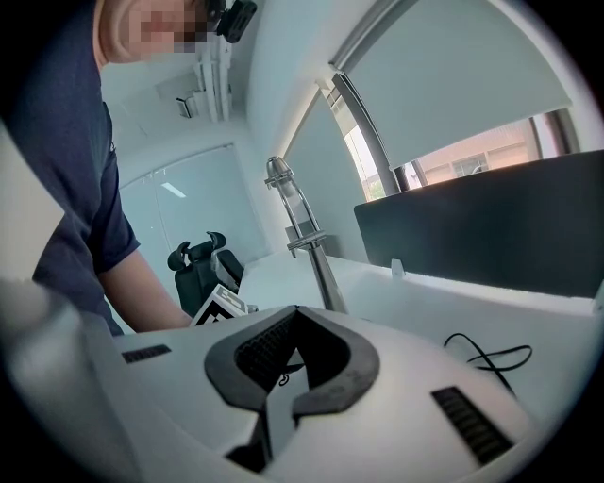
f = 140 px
Any black office chair in view? Yes or no?
Answer: Yes.
Checking: how far is the spot at (387, 204) from my camera right now (meters)?
Answer: 0.368 m.
